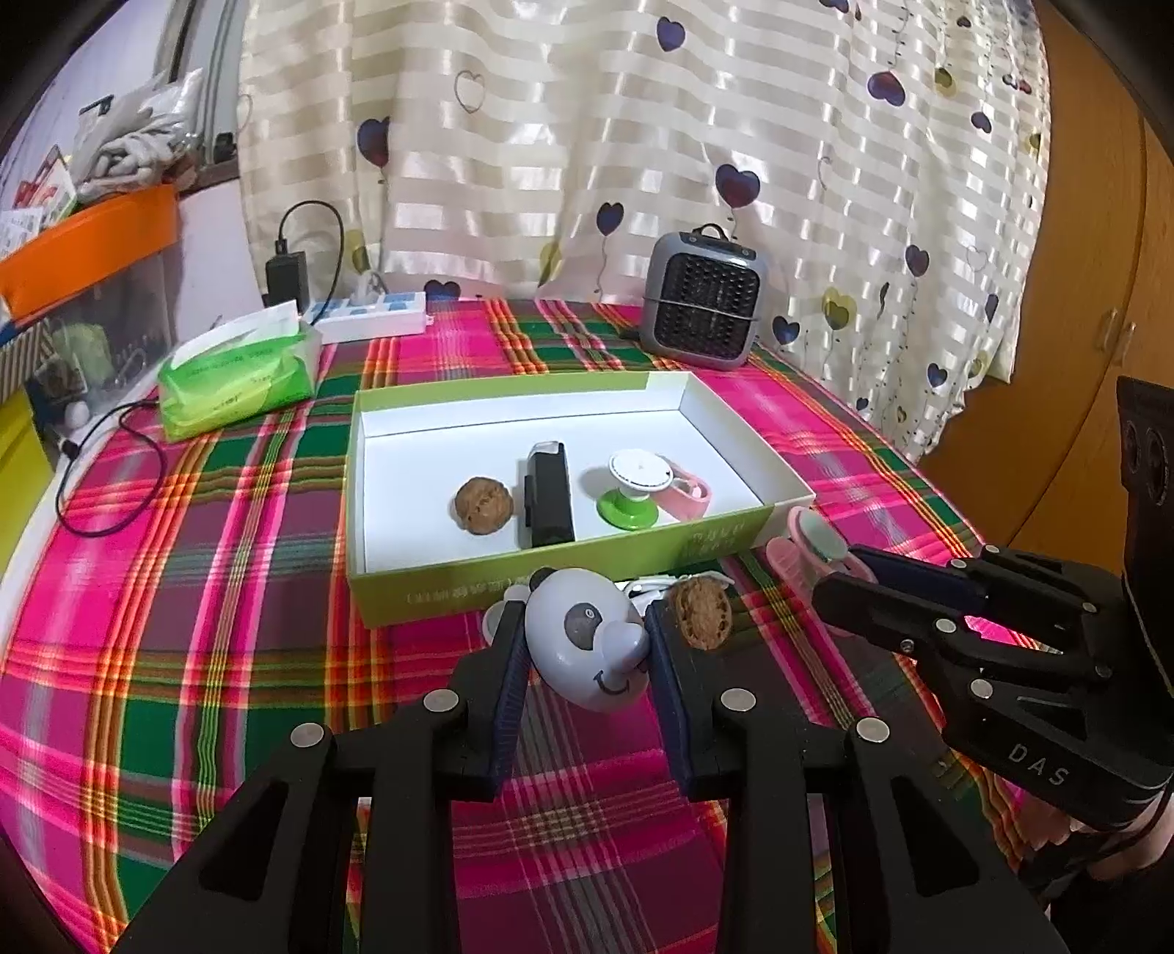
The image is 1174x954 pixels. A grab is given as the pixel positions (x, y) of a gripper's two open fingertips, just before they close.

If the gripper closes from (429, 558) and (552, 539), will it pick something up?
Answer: No

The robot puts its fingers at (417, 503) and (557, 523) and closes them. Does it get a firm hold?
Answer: Yes

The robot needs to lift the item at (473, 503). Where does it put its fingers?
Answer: [[434, 520], [531, 519]]

